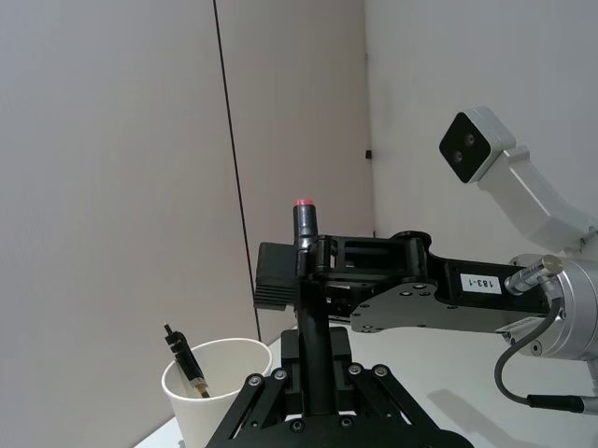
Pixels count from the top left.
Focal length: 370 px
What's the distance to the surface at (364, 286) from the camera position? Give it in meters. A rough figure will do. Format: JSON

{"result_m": 0.17}

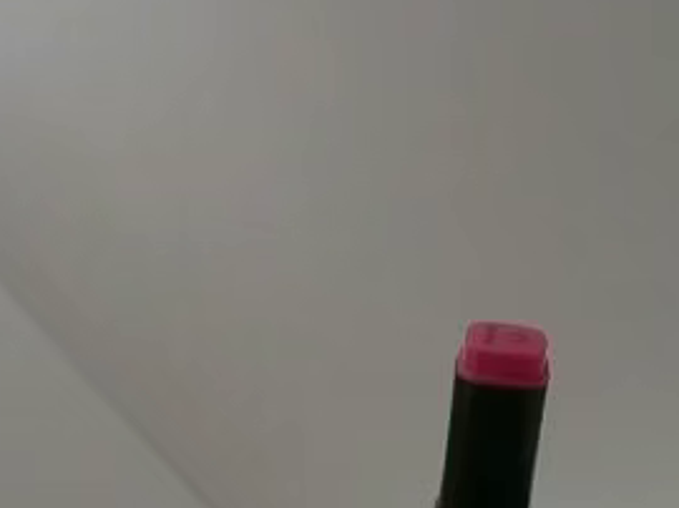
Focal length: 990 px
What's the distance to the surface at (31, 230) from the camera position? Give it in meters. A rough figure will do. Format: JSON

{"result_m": 0.76}

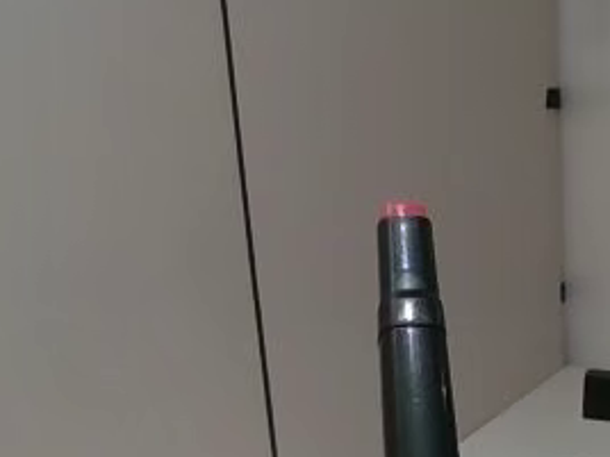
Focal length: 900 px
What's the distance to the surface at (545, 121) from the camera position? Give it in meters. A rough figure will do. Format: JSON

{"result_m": 0.77}

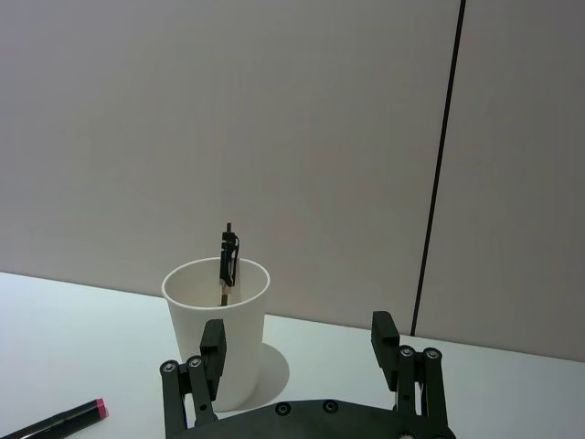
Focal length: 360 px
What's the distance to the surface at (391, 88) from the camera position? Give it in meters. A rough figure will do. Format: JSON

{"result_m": 0.32}

